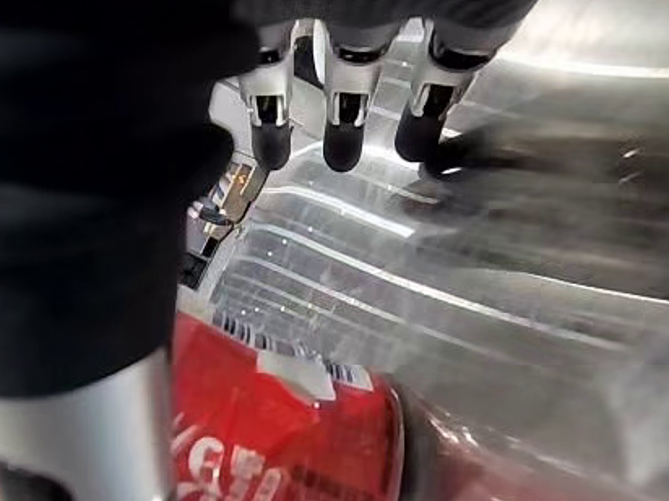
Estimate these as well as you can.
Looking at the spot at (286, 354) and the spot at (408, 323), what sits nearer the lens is the spot at (286, 354).
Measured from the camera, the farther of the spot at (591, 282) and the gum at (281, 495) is the spot at (591, 282).
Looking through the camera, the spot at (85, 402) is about 0.061 m away.
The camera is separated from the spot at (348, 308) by 0.190 m.
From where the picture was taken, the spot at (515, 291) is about 0.146 m away.
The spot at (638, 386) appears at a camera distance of 0.118 m.
